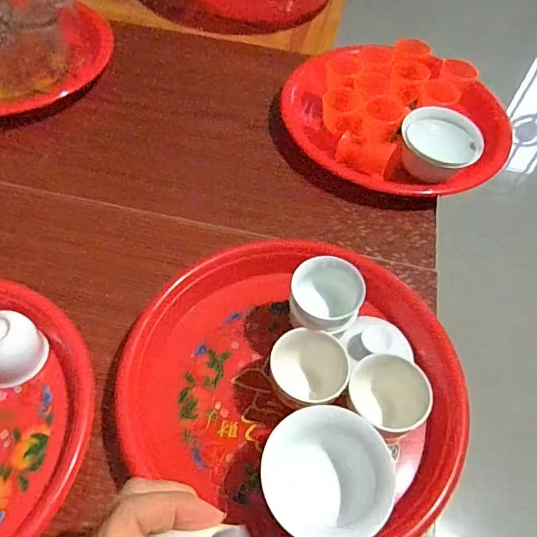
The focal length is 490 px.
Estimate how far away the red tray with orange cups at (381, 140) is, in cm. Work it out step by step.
Endpoints: (282, 121), (510, 121)
True span ≈ 25.5 cm
Span in pixels = 510 - 282 = 228 px
Distance from the camera = focal length · true span / span in pixels = 490 · 25.5 / 228 = 54.8 cm
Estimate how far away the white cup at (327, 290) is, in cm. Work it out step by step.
Endpoints: (332, 256), (332, 334)
True span ≈ 6.1 cm
Span in pixels = 334 - 256 = 78 px
Distance from the camera = focal length · true span / span in pixels = 490 · 6.1 / 78 = 38.3 cm
